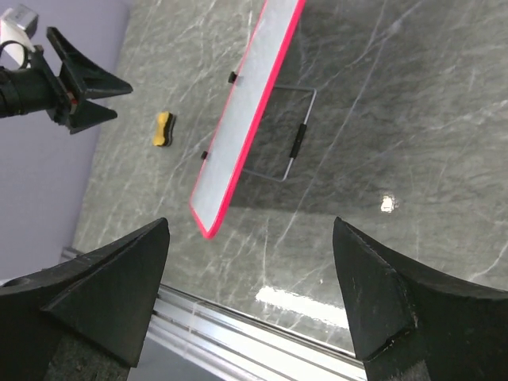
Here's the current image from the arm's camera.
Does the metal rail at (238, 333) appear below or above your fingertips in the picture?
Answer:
below
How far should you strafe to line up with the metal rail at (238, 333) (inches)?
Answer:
left: 1.1 inches
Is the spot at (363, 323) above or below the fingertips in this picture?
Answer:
below
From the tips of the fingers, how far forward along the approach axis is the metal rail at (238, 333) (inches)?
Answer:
1.9 inches
